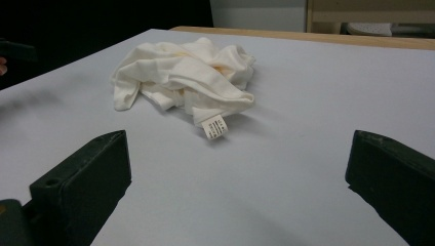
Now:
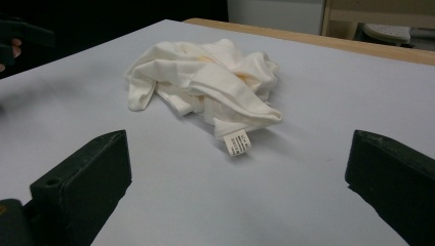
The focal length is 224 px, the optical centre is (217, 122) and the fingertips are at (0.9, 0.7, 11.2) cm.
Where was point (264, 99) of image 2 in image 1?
[241, 89]
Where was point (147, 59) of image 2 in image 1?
[130, 61]
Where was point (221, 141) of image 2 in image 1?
[200, 128]
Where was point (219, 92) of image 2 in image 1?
[194, 82]
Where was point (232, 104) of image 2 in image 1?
[208, 91]
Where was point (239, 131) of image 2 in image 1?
[216, 117]
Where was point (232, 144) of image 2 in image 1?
[209, 128]
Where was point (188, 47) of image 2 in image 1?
[167, 46]
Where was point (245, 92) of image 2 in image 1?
[220, 80]
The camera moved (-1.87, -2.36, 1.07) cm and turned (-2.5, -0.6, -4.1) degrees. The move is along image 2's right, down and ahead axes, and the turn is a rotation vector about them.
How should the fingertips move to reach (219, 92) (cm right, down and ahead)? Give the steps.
Same point in image 1: (194, 82)
Lens distortion: small
Corrected for the turn = (194, 82) rotated by (2.5, 0.6, 4.1) degrees = (199, 70)
Parallax in y = 70 - 92 = -22 px
Pixels from centre = 70 - 122 = -52 px
Depth = (focal length * move down - pixels from centre * move ahead) / parallax = (224 * (-2.36) - (-52) * 1.07) / (-22) = (-528.64 - (-55.64)) / (-22) = -473 / (-22) = 21.5 cm
Right of the camera = (x - centre x) * depth / focal length = (219 - 217) * 21.5 / 224 = 0.2 cm
Down from the camera = (y - centre y) * depth / focal length = (92 - 122) * 21.5 / 224 = -2.9 cm
Offset = (right, down, depth) - fingertips = (0.2, -2.9, 21.5) - (0.9, 0.7, 11.2) = (-0.7, -3.6, 10.3) cm
If I closed now, would that point be between the fingertips? no
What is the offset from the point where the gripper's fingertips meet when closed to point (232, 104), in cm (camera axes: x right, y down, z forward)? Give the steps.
Same point in image 1: (208, 91)
Lens distortion: small
Corrected for the turn = (208, 91) rotated by (2.5, 0.6, 4.1) degrees = (213, 81)
Parallax in y = 81 - 104 = -23 px
Pixels from centre = 81 - 122 = -41 px
Depth = (focal length * move down - pixels from centre * move ahead) / parallax = (224 * (-2.36) - (-41) * 1.07) / (-23) = (-528.64 - (-43.87)) / (-23) = -484.77 / (-23) = 21.1 cm
Right of the camera = (x - centre x) * depth / focal length = (232 - 217) * 21.1 / 224 = 1.4 cm
Down from the camera = (y - centre y) * depth / focal length = (104 - 122) * 21.1 / 224 = -1.7 cm
Offset = (right, down, depth) - fingertips = (1.4, -1.7, 21.1) - (0.9, 0.7, 11.2) = (0.5, -2.4, 9.9) cm
If I closed now, would that point be between the fingertips? no
